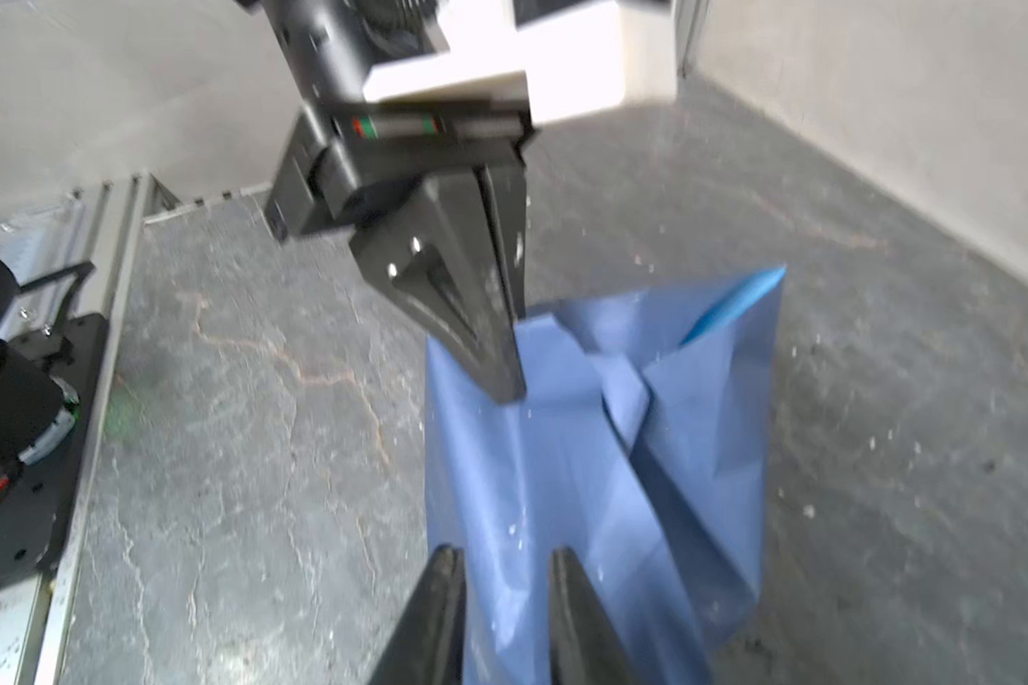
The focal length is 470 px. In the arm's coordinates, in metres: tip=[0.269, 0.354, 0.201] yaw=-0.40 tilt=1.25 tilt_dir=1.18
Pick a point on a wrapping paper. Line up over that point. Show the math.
Wrapping paper: at (616, 466)
Going straight down, the gripper lands at: (513, 618)
Offset right in the image: about 0.028 m
Offset up in the image: about 0.030 m
Image right, in the arm's axes = (cos(yaw), sin(yaw)) = (cos(-0.40), sin(-0.40)) = (0.921, -0.389)
Image up, in the arm's axes = (-sin(yaw), cos(yaw)) = (0.389, 0.921)
Move = offset right * image right + offset up * image up = 0.028 * (0.921, -0.389) + 0.030 * (0.389, 0.921) = (0.037, 0.017) m
Goal = tip + move = (0.269, 0.354) + (0.037, 0.017) = (0.306, 0.371) m
Length of the move = sqrt(0.037^2 + 0.017^2) = 0.041 m
Lined up before moving (within 0.02 m)? 0.041 >= 0.02, so no
